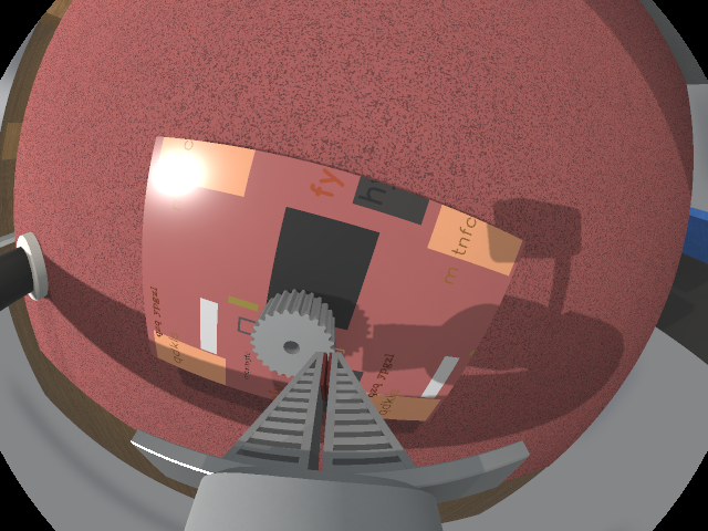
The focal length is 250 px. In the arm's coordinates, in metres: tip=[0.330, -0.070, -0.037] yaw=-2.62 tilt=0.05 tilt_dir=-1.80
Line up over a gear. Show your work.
Gear: at (293, 329)
Going straight down, the gripper lands at: (329, 346)
Error right in the image ~ -0.015 m
Error up in the image ~ 0.010 m
Image right, in the arm's axes = (cos(yaw), sin(yaw)) = (cos(-2.62), sin(-2.62)) = (-0.867, -0.498)
Image up, in the arm's axes = (-sin(yaw), cos(yaw)) = (0.498, -0.867)
Move = error right * image right + error up * image up = -0.015 * (-0.867, -0.498) + 0.010 * (0.498, -0.867) = (0.018, -0.001) m
Target = tip + move = (0.330, -0.070) + (0.018, -0.001) = (0.348, -0.071) m
Distance to move = sqrt(0.018**2 + (-0.001)**2) = 0.018 m
Already lined up (within 0.02 m)? 0.018 < 0.02, so yes
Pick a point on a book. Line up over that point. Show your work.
Book: at (324, 243)
Going straight down, the gripper lands at: (329, 346)
Error right in the image ~ -0.002 m
Error up in the image ~ 0.043 m
Image right, in the arm's axes = (cos(yaw), sin(yaw)) = (cos(-2.62), sin(-2.62)) = (-0.867, -0.498)
Image up, in the arm's axes = (-sin(yaw), cos(yaw)) = (0.498, -0.867)
Move = error right * image right + error up * image up = -0.002 * (-0.867, -0.498) + 0.043 * (0.498, -0.867) = (0.023, -0.036) m
Target = tip + move = (0.330, -0.070) + (0.023, -0.036) = (0.353, -0.106) m
Distance to move = sqrt(0.023**2 + (-0.036)**2) = 0.043 m
Already lined up (within 0.02 m)? 0.043 >= 0.02, so no
